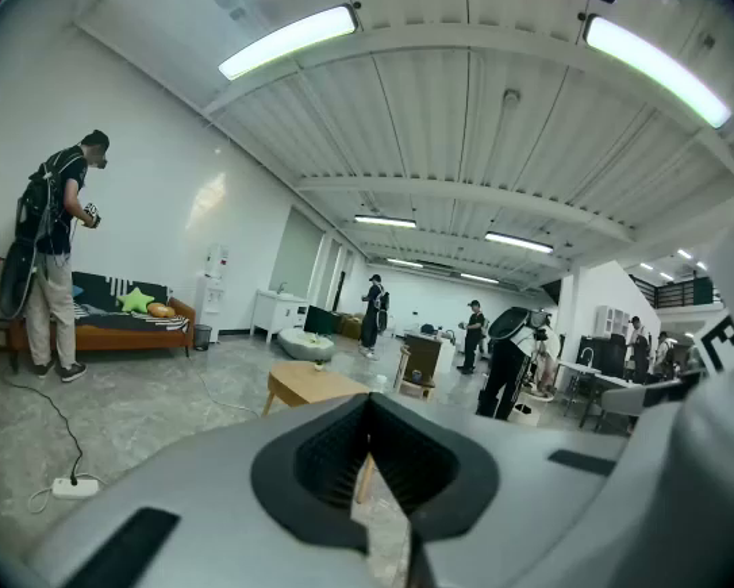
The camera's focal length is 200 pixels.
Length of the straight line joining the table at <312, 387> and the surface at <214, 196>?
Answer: 2.597 metres or so.
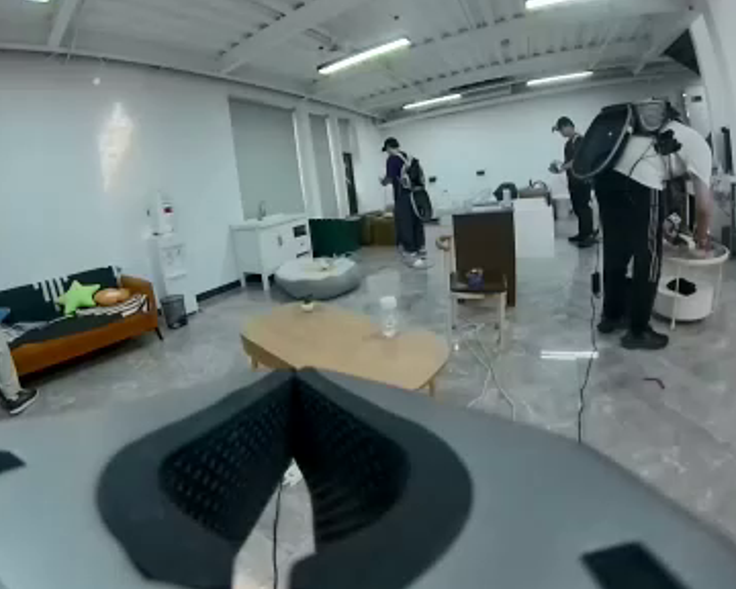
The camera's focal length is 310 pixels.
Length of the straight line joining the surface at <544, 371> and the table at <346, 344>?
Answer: 1.119 metres or so.
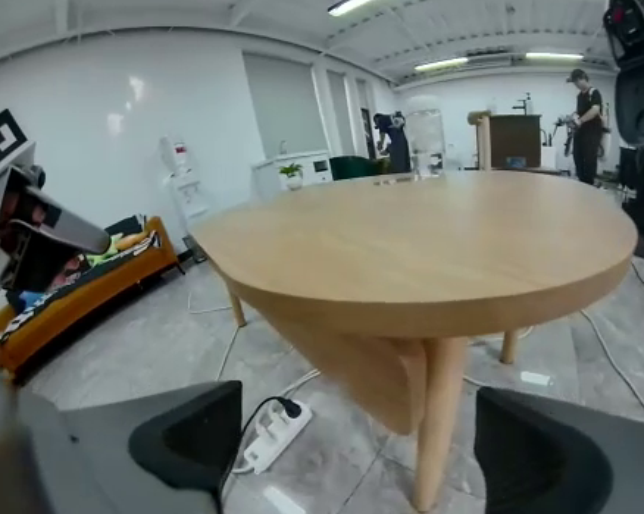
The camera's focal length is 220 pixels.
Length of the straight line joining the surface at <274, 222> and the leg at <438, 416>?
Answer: 0.245 metres or so.
